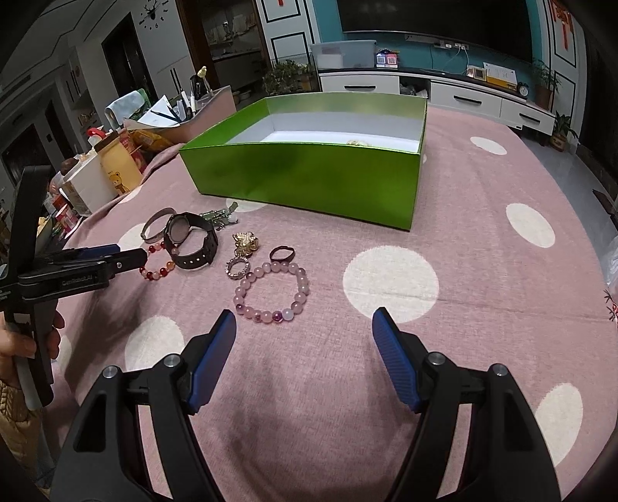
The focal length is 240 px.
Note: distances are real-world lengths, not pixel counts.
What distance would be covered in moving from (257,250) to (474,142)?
15.12 inches

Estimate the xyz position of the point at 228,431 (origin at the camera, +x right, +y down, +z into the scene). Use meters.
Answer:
(-0.049, 0.114, 0.112)

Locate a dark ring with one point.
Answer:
(282, 254)

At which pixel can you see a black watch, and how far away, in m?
[191,239], 0.242 m

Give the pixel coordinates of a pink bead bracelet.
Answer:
(272,292)

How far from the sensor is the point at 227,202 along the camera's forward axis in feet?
0.908

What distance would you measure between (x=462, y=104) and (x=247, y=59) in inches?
123.07

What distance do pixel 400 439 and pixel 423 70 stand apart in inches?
80.21

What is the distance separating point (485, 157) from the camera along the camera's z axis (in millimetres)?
262

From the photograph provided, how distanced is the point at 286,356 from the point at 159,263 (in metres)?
0.181

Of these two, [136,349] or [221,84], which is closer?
[136,349]

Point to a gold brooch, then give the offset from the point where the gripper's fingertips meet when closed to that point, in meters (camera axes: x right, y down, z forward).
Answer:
(245,243), offset (-0.054, -0.043, 0.076)

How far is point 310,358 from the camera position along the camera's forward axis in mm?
140

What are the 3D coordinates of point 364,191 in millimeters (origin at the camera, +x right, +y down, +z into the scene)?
(48, -48, 185)

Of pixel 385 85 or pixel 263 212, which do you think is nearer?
pixel 263 212

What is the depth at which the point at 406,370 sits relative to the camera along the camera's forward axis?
0.236 feet

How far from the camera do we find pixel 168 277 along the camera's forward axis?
21.0 centimetres

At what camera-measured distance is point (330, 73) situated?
55.88 inches

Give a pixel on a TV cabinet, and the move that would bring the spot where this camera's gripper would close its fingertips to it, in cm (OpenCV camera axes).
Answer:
(444, 97), offset (102.7, -117.3, 112.7)

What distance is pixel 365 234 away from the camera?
0.203 metres

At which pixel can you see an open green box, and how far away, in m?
(309, 178), 0.201 m

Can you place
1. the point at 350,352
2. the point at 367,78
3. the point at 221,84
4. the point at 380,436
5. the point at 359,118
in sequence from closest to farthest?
the point at 380,436 → the point at 350,352 → the point at 359,118 → the point at 367,78 → the point at 221,84

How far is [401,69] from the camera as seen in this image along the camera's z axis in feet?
4.233
